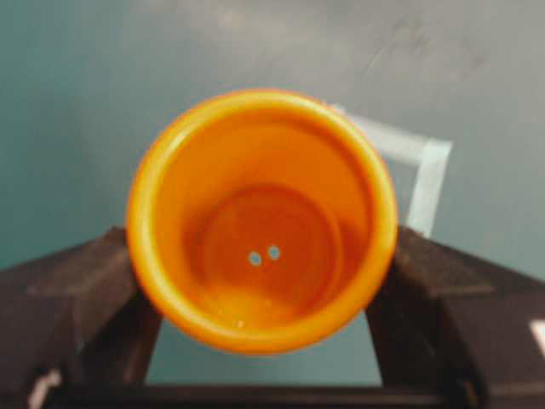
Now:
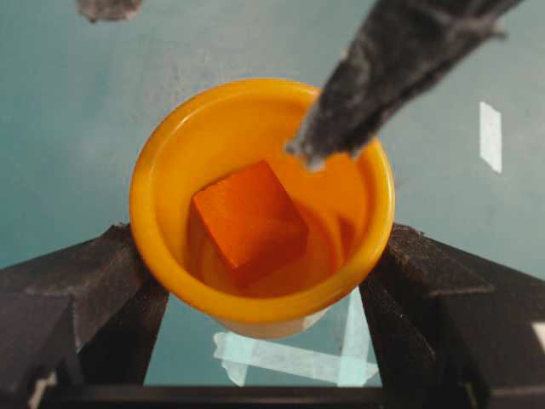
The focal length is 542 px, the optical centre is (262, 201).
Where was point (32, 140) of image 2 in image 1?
out of view
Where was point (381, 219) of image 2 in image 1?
moved
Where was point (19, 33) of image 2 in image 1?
out of view
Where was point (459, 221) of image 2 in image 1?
[536, 108]
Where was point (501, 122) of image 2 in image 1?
out of view
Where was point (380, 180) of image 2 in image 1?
moved
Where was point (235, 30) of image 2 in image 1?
out of view
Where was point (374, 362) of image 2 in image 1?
hidden
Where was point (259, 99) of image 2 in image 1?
moved
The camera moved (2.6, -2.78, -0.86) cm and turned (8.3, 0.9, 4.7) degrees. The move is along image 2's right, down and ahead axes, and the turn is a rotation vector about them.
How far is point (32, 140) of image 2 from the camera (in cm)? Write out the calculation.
Match in image 1: out of view, so can't triangulate
Depth ≈ 28.4 cm
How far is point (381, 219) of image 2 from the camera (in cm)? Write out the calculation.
Match in image 1: it moved, so can't triangulate
Depth ≈ 11.3 cm
